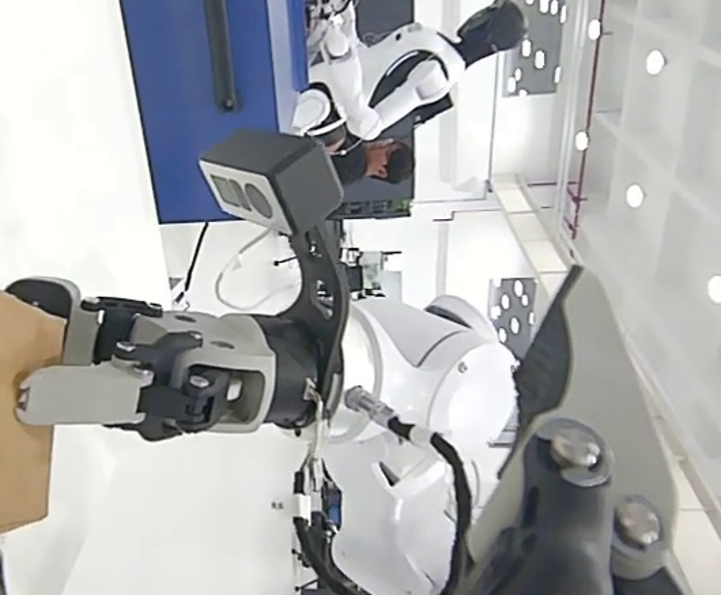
- For this image, determine the depth of the surface at (125,286). (in centimeters)
- 55.4 centimeters
- which one closer to camera, the brown carton at (0,354) or the blue cabinet at (182,27)?
- the brown carton
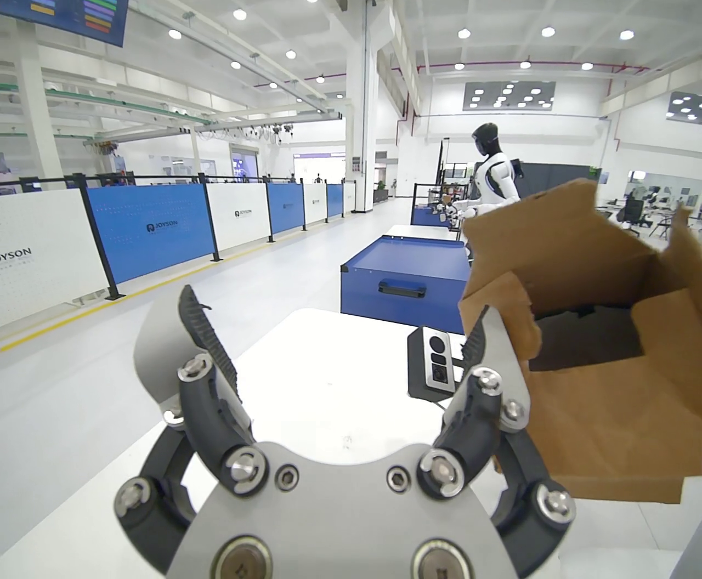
- For this image, determine the depth of the surface at (296,378). (in centimeters)
- 54.9 centimeters
- which one closer to camera, the surface at (392,388) or the surface at (118,365)?
- the surface at (392,388)
